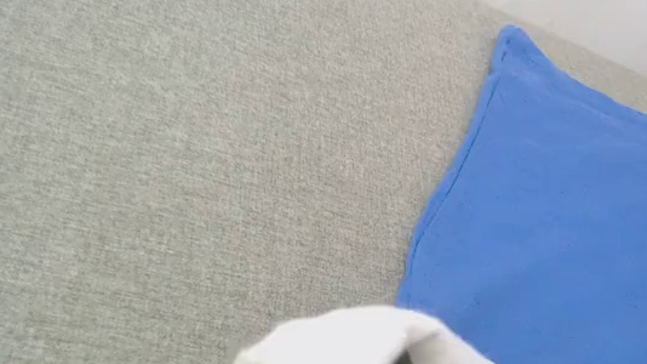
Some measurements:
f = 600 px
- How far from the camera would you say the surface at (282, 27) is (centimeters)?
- 30.0 centimeters
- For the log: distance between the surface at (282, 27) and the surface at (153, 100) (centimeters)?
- 8.4 centimeters
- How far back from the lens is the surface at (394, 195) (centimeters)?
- 25.7 centimeters
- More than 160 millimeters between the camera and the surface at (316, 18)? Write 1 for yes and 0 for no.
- 1
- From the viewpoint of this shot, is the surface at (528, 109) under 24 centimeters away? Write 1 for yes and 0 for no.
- 0
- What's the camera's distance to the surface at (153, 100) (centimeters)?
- 24.5 centimeters
